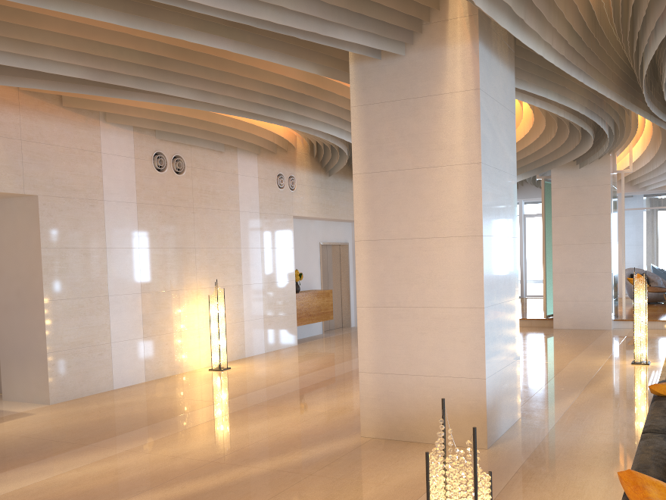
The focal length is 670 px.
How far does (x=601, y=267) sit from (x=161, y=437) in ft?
35.3

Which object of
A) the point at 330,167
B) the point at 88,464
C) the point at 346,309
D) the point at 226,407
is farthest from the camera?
the point at 346,309

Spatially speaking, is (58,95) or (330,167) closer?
(58,95)

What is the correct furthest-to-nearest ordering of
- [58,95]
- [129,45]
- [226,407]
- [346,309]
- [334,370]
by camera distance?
[346,309] > [334,370] > [58,95] > [226,407] > [129,45]

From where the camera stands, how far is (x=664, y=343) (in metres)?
11.8

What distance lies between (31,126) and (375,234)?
4825 millimetres

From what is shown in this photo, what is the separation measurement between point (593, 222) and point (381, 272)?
9634 mm

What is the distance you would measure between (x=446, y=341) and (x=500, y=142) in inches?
77.2

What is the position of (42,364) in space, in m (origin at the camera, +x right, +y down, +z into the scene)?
(-3.62, 1.44, 8.54)

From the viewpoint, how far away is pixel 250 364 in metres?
11.2

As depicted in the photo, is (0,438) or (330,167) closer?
(0,438)

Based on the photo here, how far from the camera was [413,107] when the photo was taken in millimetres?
6073

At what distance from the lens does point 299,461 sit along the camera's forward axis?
5.63 m

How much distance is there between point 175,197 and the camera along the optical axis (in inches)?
419

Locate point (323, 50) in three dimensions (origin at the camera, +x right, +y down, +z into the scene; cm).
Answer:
(-8, -189, 654)

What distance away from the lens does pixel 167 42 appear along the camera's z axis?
265 inches

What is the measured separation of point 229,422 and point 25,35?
13.5 feet

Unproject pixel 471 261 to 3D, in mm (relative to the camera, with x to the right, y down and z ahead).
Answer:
(1212, 102, 5804)

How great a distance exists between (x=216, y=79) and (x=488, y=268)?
3.67m

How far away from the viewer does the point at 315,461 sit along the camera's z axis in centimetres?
561

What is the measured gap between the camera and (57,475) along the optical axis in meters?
5.57

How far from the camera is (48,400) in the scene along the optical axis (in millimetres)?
8503

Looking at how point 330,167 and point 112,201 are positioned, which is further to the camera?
point 330,167
